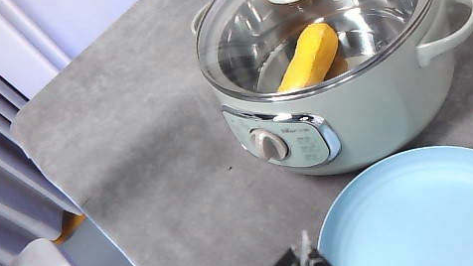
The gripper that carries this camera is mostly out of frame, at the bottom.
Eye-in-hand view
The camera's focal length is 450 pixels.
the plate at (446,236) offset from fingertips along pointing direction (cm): 22.6
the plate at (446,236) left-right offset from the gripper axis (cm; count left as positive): -12.5
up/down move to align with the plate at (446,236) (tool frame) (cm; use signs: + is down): 12.1
